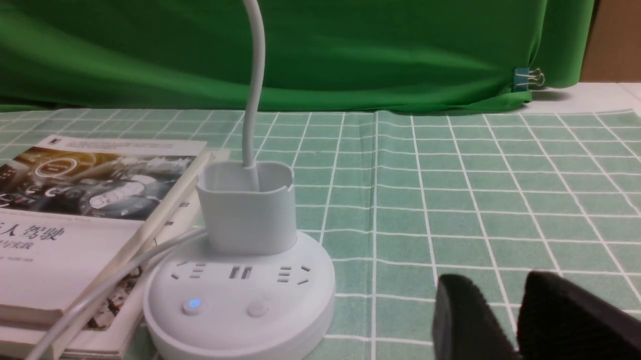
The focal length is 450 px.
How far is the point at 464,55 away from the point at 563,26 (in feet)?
0.410

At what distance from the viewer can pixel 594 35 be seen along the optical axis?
2.144 feet

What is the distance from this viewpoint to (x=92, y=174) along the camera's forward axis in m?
0.439

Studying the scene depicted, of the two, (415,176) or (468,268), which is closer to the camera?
(468,268)

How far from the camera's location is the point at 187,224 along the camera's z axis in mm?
415

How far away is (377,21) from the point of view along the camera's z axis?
0.591 metres

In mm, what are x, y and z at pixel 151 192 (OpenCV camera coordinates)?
(-160, 4, 410)

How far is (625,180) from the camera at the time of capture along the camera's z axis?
0.473 m

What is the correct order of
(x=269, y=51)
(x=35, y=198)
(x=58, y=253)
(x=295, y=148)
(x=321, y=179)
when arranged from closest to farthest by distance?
1. (x=58, y=253)
2. (x=35, y=198)
3. (x=321, y=179)
4. (x=295, y=148)
5. (x=269, y=51)

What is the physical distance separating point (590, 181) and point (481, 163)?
0.109 m

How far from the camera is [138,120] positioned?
0.641m

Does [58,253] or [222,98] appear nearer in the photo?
[58,253]

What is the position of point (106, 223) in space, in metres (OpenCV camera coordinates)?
(-0.182, 0.029, 0.372)

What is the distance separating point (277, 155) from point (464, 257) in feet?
0.844

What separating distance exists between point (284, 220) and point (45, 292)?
165mm

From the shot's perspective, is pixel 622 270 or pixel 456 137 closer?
pixel 622 270

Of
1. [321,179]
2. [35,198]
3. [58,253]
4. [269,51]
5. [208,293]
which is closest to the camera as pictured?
[208,293]

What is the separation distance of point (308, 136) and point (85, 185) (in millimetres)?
265

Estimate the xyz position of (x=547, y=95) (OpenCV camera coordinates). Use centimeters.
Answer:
(31.9, -13.7, 67.0)

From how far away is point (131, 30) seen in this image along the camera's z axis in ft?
2.087

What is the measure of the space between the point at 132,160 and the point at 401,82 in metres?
0.366

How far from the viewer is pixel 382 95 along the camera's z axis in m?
0.643

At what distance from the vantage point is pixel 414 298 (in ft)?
1.128
